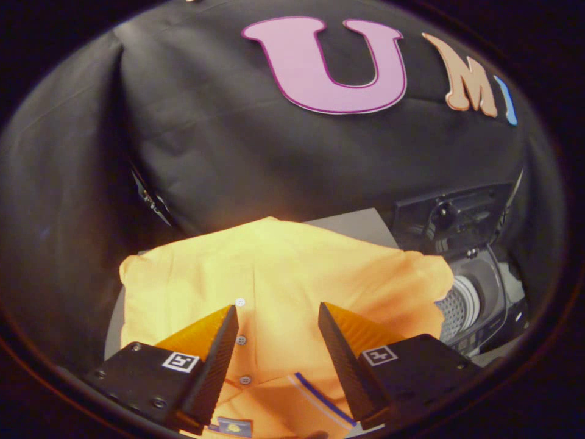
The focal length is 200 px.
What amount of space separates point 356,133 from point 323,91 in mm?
125

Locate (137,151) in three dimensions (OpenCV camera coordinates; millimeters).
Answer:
(-351, -187, 331)

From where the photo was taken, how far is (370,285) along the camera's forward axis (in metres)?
0.147

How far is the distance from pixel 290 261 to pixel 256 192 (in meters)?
0.314

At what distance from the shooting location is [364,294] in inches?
5.62

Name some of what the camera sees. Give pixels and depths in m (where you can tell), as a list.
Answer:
- small washing machine (484, 302)
- grey table (359, 225): 0.220 m
- orange polo shirt (280, 274): 0.177 m

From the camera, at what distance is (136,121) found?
0.279m

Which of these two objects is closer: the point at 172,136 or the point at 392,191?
the point at 172,136

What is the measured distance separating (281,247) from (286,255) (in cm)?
1.3

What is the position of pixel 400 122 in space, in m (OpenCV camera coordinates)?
(0.240, -0.245, 0.344)

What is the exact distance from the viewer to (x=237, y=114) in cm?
33.4

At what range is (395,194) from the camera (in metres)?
0.498

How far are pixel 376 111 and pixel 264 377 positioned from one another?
0.493 meters

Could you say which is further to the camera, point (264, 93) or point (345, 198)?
point (345, 198)

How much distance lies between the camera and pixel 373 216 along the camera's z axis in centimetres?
22.4

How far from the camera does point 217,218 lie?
1.629 feet

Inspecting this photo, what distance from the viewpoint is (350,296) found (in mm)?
145

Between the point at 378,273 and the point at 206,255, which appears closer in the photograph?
the point at 378,273
